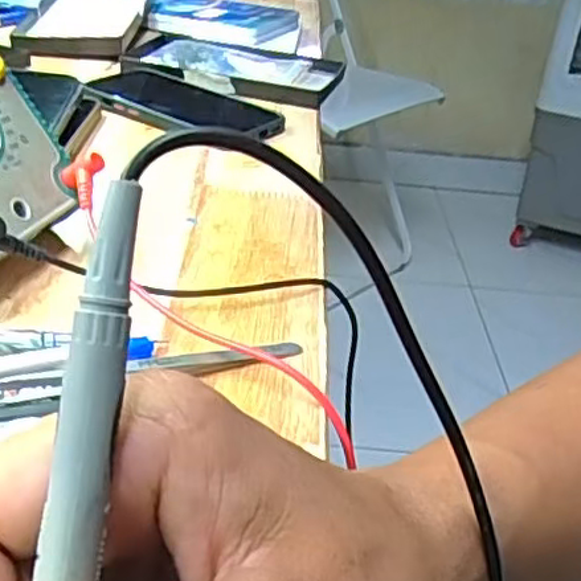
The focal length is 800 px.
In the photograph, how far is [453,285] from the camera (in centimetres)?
201.6

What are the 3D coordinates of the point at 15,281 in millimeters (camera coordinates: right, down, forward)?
(-130, -4, 370)

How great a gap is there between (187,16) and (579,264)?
1546 millimetres

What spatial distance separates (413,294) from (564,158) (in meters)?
0.478

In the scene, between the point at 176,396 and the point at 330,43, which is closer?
the point at 176,396

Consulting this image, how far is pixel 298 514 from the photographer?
151 mm

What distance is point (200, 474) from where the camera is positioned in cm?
14.4

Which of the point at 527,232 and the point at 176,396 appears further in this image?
the point at 527,232

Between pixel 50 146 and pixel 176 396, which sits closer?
pixel 176 396

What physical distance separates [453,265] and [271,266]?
5.525 ft

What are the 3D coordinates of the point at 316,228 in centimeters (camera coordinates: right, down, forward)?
(1.5, -3.5, 45.5)

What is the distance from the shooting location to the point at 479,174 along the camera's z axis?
8.385 feet

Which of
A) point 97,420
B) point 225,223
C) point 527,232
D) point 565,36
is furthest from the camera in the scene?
point 527,232

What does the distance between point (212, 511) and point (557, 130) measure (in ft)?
6.338

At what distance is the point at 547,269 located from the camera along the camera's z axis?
2075 mm

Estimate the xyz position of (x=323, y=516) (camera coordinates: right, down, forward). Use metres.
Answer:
(0.006, 0.044, 0.154)

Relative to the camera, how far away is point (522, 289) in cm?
203.2

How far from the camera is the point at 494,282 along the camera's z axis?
6.679 feet

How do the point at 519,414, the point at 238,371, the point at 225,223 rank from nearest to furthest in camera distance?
1. the point at 519,414
2. the point at 238,371
3. the point at 225,223

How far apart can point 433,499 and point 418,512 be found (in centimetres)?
1.0

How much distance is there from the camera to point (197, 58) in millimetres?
697

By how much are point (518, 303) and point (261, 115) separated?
155.3cm

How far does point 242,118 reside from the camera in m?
0.589
